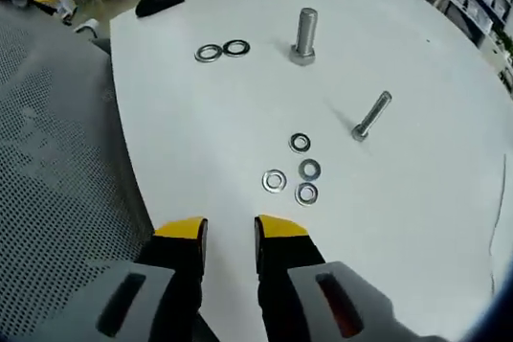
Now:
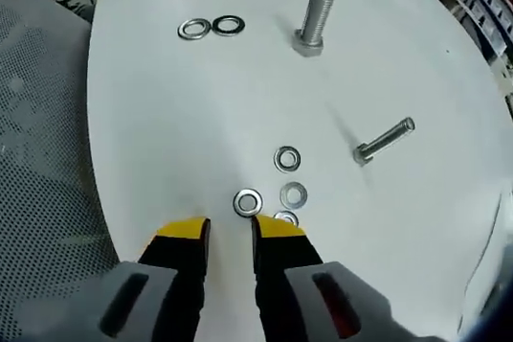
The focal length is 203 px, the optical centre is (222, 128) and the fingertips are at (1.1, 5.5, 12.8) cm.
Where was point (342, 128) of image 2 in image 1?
[340, 117]
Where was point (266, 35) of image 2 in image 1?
[268, 53]
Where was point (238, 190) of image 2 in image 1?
[263, 173]
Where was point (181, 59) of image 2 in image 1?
[200, 79]
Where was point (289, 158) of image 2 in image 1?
[301, 142]
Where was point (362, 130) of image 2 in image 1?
[356, 115]
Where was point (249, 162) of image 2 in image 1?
[266, 152]
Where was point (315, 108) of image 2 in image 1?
[314, 104]
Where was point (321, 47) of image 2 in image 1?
[313, 56]
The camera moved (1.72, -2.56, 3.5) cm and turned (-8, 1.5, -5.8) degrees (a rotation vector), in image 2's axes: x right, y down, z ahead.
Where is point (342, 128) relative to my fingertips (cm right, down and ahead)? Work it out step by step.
In image 1: (340, 117)
Lens distortion: significant, but it mostly cancels in the depth
Without the rotation = (340, 117) rotated by (8, -1.5, 5.8) degrees = (336, 100)
Shift in y = 100 − 128 = -28 px
Pixels from centre = 100 − 128 = -28 px
Depth = (focal length × move down − pixels from centre × move ahead) / shift = (203 × (-2.56) − (-28) × 3.5) / (-28) = (-519.68 − (-98)) / (-28) = -421.68 / (-28) = 15.1 cm
Right of the camera ≈ 10.2 cm
Down from the camera ≈ 0.0 cm
Offset = (right, down, depth) − fingertips = (10.2, 0.0, 15.1) − (1.1, 5.5, 12.8) = (9.1, -5.5, 2.3) cm
Between the fingers? no
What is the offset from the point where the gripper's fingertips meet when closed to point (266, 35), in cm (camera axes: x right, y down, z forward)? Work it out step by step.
In image 1: (268, 53)
Lens distortion: too large to triangulate
Estimated depth ≈ 18.6 cm
Right of the camera ≈ 4.5 cm
Down from the camera ≈ -9.3 cm
Offset = (right, down, depth) − fingertips = (4.5, -9.3, 18.6) − (1.1, 5.5, 12.8) = (3.4, -14.8, 5.8) cm
Between the fingers? no
